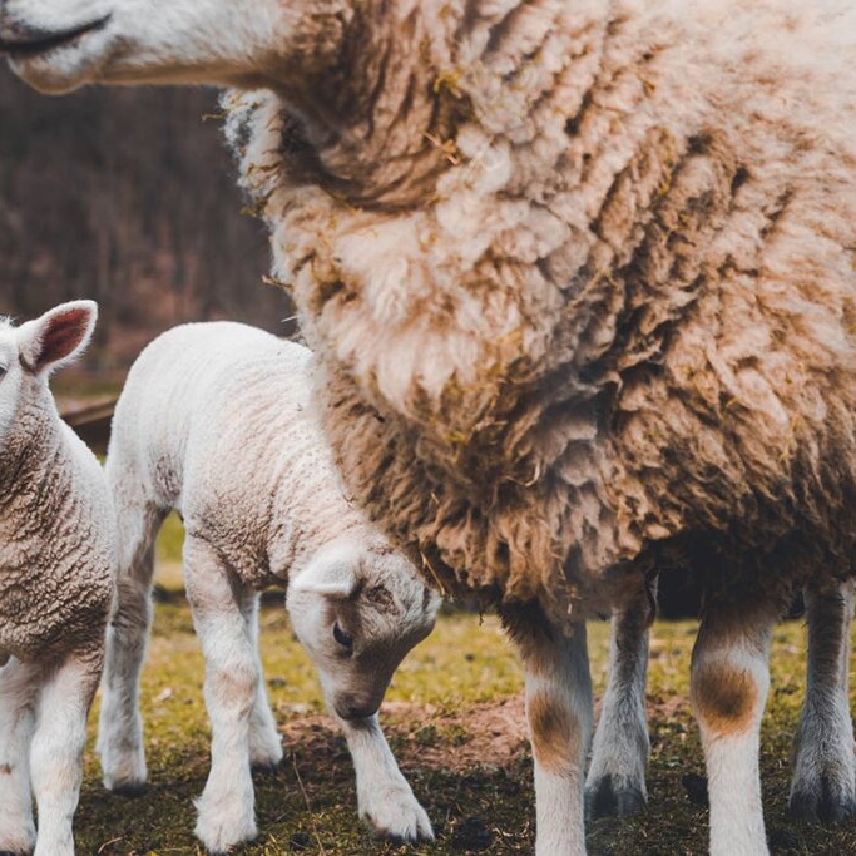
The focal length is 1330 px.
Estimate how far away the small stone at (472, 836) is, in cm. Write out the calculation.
Edge pixels: (451, 837), (493, 837)
Physical span ≈ 11.7 cm
Apparent span = 493 - 451 = 42 px
Depth = focal length × physical span / apparent span = 1330 × 11.7 / 42 = 370.5 cm
